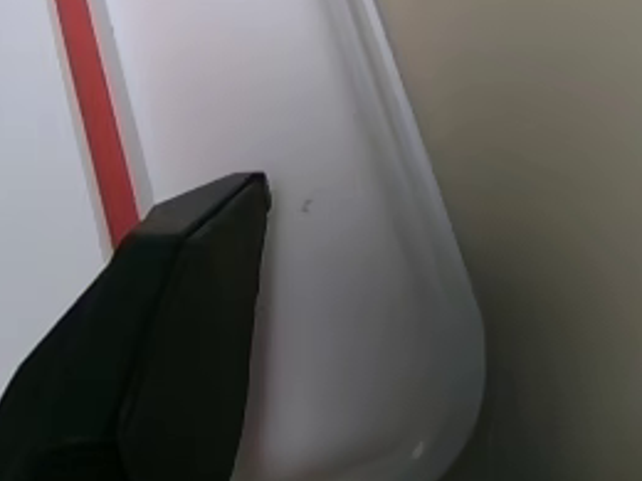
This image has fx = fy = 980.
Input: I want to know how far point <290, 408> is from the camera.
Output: Point <290, 408> sits about 12.7 cm away.
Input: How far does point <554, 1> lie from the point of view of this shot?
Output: I'd estimate 12.4 cm.
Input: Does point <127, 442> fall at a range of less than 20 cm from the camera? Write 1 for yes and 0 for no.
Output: 1
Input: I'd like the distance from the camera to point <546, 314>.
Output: 11.8 cm.
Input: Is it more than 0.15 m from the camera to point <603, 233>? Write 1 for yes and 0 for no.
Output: 0
